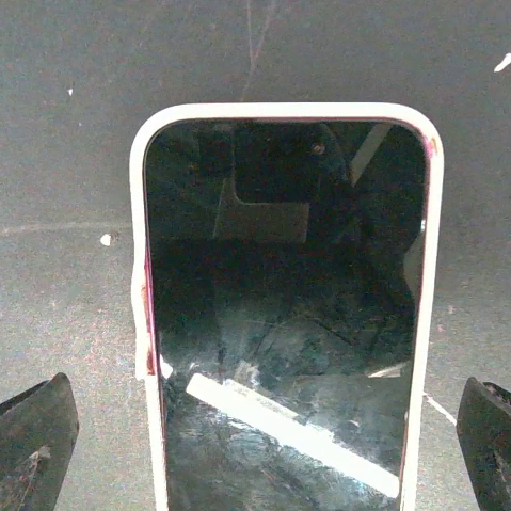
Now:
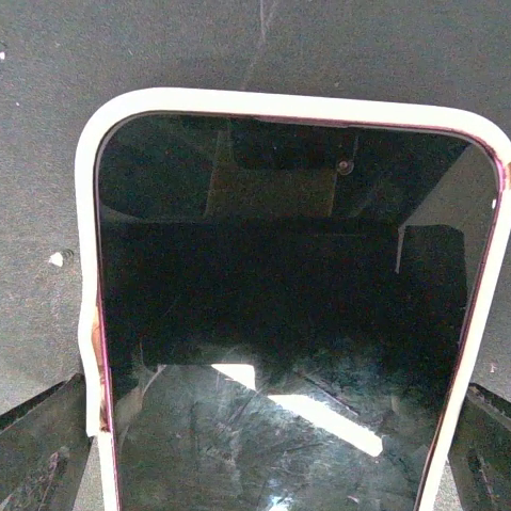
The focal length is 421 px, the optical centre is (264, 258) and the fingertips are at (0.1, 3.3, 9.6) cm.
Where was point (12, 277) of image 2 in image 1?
[70, 257]
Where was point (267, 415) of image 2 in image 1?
[278, 349]
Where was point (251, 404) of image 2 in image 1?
[264, 341]
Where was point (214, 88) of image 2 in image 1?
[221, 103]
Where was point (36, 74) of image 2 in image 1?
[95, 103]
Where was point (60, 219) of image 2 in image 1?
[108, 208]
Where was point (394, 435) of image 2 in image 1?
[379, 360]
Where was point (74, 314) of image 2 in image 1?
[118, 284]
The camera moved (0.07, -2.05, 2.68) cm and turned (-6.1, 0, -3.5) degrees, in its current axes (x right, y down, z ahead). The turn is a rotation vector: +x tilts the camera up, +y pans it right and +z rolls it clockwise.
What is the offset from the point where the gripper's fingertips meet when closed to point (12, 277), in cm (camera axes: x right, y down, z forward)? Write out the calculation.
Same point in image 1: (70, 257)
Lens distortion: small
Without the rotation = (70, 257) rotated by (6.1, 0, 3.5) degrees = (70, 200)
Shift in y = 200 - 277 = -77 px
Pixels from centre = 200 - 258 = -58 px
Depth = (focal length * move down - pixels from centre * move ahead) / shift = (421 * (-2.05) - (-58) * 2.68) / (-77) = (-863.05 - (-155.44)) / (-77) = -707.61 / (-77) = 9.2 cm
Right of the camera = (x - centre x) * depth / focal length = (12 - 264) * 9.2 / 421 = -5.5 cm
Down from the camera = (y - centre y) * depth / focal length = (277 - 258) * 9.2 / 421 = 0.4 cm
Offset = (right, down, depth) - fingertips = (-5.5, 0.4, 9.2) - (0.1, 3.3, 9.6) = (-5.6, -2.9, -0.4) cm
Is that point where the fingertips would close? no
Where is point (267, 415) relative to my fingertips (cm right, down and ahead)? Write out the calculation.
Same point in image 1: (278, 349)
Lens distortion: small
Without the rotation = (278, 349) rotated by (6.1, 0, 3.5) degrees = (274, 304)
Shift in y = 304 - 415 = -111 px
Pixels from centre = 304 - 258 = 46 px
Depth = (focal length * move down - pixels from centre * move ahead) / shift = (421 * (-2.05) - 46 * 2.68) / (-111) = (-863.05 - 123.28) / (-111) = -986.33 / (-111) = 8.9 cm
Right of the camera = (x - centre x) * depth / focal length = (267 - 264) * 8.9 / 421 = 0.1 cm
Down from the camera = (y - centre y) * depth / focal length = (415 - 258) * 8.9 / 421 = 3.3 cm
Offset = (right, down, depth) - fingertips = (0.1, 3.3, 8.9) - (0.1, 3.3, 9.6) = (0.0, 0.0, -0.7) cm
Is that point where the fingertips would close? yes
